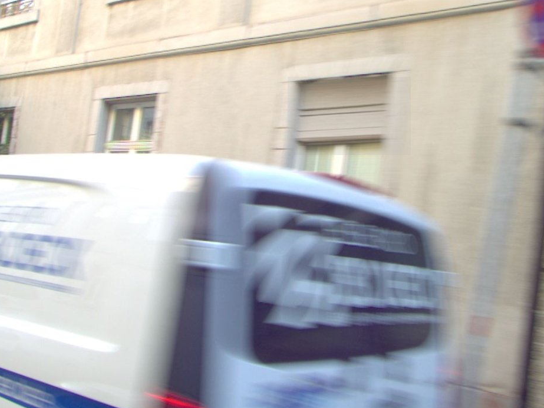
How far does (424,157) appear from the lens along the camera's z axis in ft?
18.2

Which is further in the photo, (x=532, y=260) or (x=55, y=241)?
(x=532, y=260)

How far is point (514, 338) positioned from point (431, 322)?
2.77 m

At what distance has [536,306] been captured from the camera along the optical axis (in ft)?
16.2

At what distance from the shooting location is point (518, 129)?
3.12 meters

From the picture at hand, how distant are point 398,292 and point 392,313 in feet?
0.28

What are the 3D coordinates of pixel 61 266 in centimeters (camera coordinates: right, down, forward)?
(-67, 19, 183)

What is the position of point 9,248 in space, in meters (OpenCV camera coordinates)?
(-0.94, 0.16, 2.07)

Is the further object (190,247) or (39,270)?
(39,270)

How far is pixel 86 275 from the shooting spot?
5.48ft

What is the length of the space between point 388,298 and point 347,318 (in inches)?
9.4

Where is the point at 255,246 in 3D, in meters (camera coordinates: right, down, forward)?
(-0.04, 0.11, 1.45)

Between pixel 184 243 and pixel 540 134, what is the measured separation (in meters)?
2.37

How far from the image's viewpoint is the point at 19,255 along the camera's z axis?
2.00 meters

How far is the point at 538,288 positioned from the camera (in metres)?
4.97

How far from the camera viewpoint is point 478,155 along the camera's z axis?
5.26m

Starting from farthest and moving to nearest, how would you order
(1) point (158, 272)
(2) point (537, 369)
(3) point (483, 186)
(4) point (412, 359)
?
(3) point (483, 186)
(2) point (537, 369)
(4) point (412, 359)
(1) point (158, 272)

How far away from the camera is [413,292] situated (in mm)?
2338

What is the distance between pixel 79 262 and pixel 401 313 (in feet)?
3.97

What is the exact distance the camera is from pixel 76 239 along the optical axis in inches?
73.3

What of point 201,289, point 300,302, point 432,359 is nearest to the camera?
point 201,289

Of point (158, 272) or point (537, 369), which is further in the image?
point (537, 369)

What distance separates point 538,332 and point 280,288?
13.4 ft
